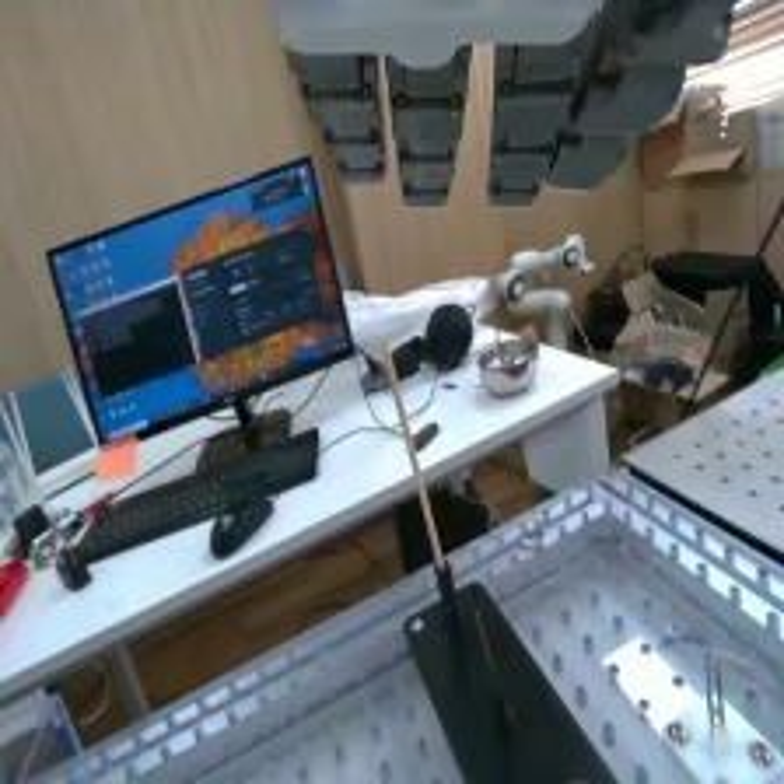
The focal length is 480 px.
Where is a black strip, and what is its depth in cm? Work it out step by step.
Pixel: (509, 701)
Edges: (448, 742), (543, 677)
Apparent size = sqrt((543 - 448)**2 + (742 - 677)**2) = 115 px
Real size ~ 6.7 cm
Depth = focal length * real size / apparent size = 480 * 6.7 / 115 = 28.0 cm
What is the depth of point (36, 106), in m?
2.251
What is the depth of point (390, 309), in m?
1.121
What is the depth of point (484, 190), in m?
2.696
